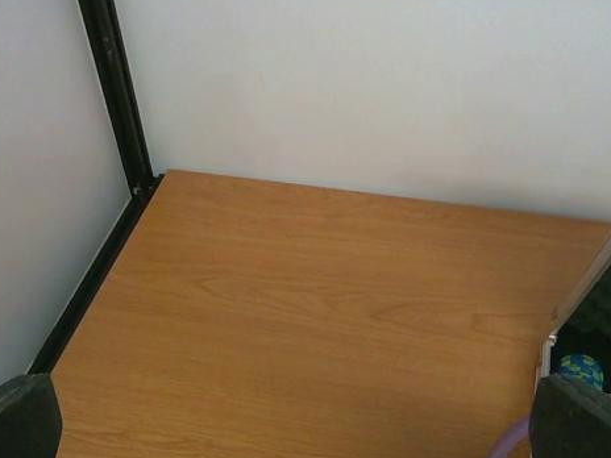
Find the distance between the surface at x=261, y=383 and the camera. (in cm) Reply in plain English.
In camera coordinates, the surface at x=261, y=383 has a depth of 50 centimeters.
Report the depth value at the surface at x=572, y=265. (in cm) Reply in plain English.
In camera coordinates, the surface at x=572, y=265 has a depth of 63 centimeters.
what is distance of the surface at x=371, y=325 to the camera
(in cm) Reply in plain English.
The surface at x=371, y=325 sits 56 centimeters from the camera.
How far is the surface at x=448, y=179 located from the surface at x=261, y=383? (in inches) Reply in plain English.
From the surface at x=448, y=179 to the surface at x=261, y=383 it is 14 inches.
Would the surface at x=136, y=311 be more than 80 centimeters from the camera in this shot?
no
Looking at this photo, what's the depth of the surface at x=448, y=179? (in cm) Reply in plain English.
Looking through the camera, the surface at x=448, y=179 is about 69 centimeters away.
